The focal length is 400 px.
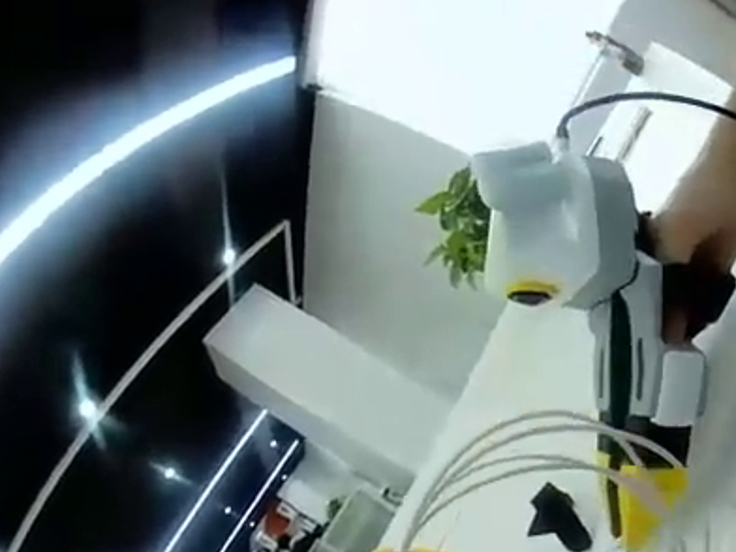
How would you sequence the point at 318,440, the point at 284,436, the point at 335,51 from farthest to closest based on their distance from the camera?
the point at 284,436, the point at 318,440, the point at 335,51

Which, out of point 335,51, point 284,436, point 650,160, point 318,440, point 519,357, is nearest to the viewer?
point 650,160

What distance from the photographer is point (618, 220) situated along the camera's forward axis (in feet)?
0.426

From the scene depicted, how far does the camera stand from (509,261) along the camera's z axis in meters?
0.154

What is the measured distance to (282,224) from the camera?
3.030 meters

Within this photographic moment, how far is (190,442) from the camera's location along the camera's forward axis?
3.127 meters

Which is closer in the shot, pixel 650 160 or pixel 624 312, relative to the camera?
pixel 624 312

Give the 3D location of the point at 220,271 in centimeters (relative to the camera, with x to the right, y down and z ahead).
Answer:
(-104.9, -6.9, 271.0)

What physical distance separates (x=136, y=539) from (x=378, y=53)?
4.450 metres

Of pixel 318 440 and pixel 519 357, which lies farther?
pixel 318 440

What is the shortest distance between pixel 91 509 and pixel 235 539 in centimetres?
206.1

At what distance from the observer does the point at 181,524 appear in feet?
10.493

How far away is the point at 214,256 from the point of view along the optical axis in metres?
2.602

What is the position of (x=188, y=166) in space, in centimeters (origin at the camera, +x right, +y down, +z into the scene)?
(-103.6, -68.9, 210.2)

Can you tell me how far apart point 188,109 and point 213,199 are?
2.763 feet

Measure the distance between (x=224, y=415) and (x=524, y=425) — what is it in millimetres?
3542

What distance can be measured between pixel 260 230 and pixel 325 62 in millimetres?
1296

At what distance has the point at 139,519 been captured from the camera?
9.016 ft

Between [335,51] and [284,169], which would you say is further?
[284,169]

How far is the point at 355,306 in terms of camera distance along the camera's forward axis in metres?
3.481

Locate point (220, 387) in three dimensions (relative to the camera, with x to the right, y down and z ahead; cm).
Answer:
(-131.6, 93.1, 322.7)

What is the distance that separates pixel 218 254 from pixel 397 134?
141.4cm

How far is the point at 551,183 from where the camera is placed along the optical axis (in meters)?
0.144
